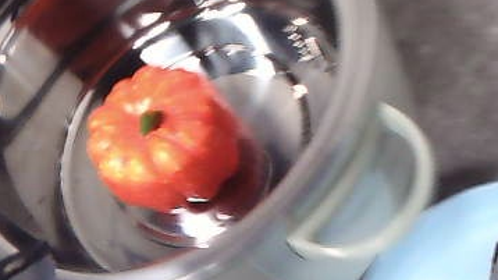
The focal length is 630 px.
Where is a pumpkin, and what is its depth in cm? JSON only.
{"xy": [163, 137], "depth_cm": 31.6}
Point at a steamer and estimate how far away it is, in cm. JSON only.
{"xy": [237, 252], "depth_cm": 23.9}
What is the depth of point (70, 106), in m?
0.376
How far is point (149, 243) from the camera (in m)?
0.360
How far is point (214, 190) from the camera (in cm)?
33.1
